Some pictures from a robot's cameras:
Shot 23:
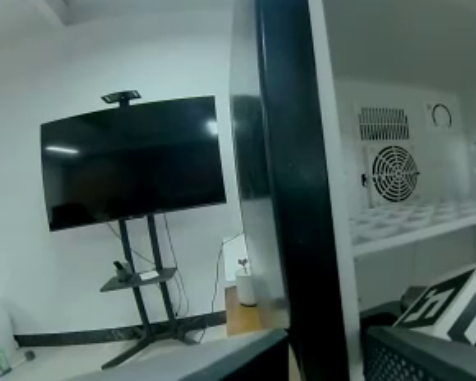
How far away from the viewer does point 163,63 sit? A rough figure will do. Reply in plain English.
Roughly 83 inches from the viewpoint.
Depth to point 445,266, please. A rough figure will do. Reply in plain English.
About 12 inches from the camera.
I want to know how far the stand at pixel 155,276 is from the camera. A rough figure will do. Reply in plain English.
About 63 inches.
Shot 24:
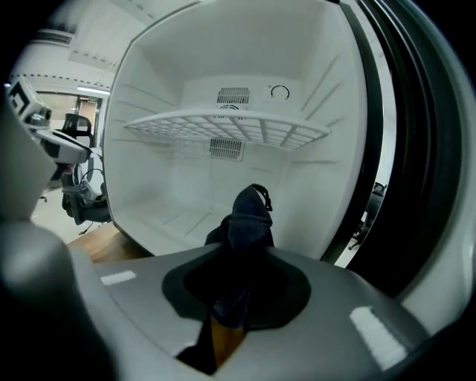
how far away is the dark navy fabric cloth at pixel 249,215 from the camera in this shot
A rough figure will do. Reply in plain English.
4 inches, roughly.
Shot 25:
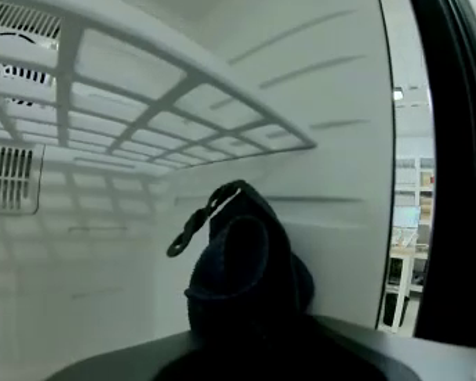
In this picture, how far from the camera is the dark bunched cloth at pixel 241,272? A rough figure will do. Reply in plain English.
4 inches, roughly.
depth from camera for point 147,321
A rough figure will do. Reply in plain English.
Depth: 8 inches.
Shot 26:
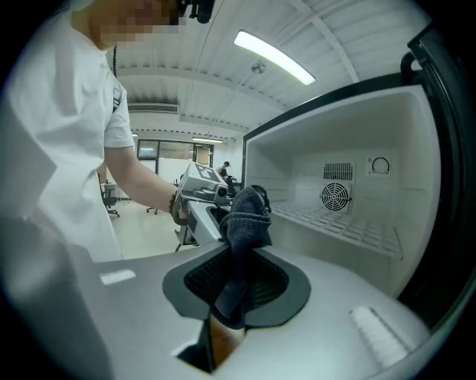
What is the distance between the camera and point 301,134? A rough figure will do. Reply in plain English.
Approximately 9 inches.
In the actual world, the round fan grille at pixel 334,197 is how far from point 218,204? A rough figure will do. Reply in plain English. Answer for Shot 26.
It's about 13 inches.
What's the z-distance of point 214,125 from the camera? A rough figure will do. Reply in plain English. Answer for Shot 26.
About 136 inches from the camera.
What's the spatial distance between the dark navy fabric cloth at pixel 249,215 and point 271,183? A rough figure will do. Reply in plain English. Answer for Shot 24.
Approximately 8 inches.
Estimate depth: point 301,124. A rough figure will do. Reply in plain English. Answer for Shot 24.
It's about 4 inches away.
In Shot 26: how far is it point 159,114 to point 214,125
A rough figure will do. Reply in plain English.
roughly 69 inches
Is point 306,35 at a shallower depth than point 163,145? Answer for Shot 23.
yes
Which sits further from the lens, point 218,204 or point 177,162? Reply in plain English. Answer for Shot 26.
Point 177,162 lies farther out.
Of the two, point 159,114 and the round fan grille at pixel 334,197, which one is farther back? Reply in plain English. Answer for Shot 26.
I'd go with point 159,114.
